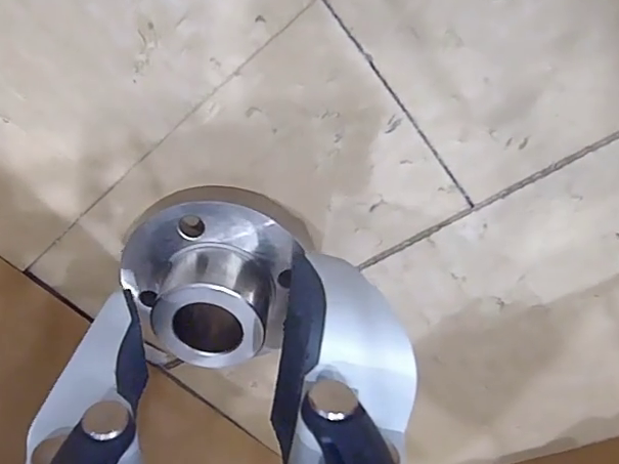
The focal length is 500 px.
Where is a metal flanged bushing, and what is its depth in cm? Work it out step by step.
Pixel: (207, 259)
Endpoints: (181, 360), (236, 188)
Span in pixels = sqrt((236 - 181)^2 + (360 - 188)^2) = 181 px
Actual span: about 4.6 cm
Distance from the camera = focal length * actual span / span in pixels = 500 * 4.6 / 181 = 12.7 cm
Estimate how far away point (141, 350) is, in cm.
10.9
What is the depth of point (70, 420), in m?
0.089
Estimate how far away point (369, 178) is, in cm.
12.1
